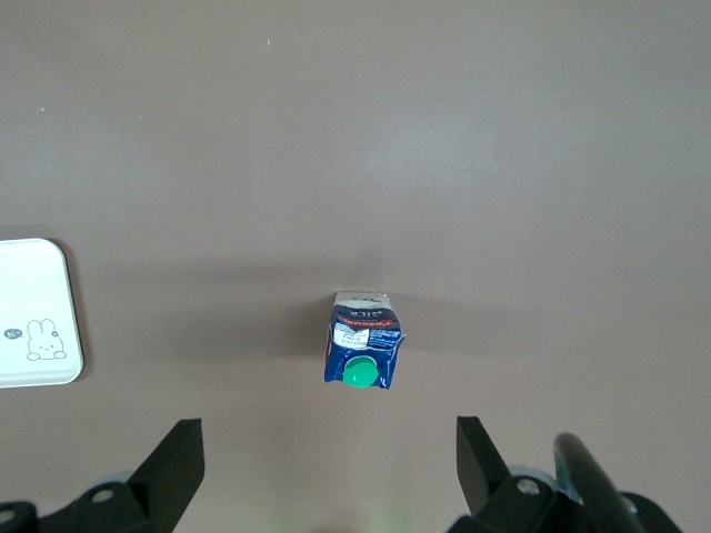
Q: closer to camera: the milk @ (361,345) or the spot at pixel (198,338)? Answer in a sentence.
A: Between the spot at pixel (198,338) and the milk @ (361,345), the nearer to the camera turns out to be the milk @ (361,345).
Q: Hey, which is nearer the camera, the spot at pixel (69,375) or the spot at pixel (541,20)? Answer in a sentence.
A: The spot at pixel (69,375) and the spot at pixel (541,20) differ in depth, and the closer of them is the spot at pixel (541,20).
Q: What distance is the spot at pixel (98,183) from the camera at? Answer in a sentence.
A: Relative to the camera, the spot at pixel (98,183) sits at a depth of 0.602 m.
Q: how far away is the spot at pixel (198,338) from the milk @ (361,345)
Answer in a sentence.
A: Going straight from the milk @ (361,345) to the spot at pixel (198,338) covers 0.323 m.
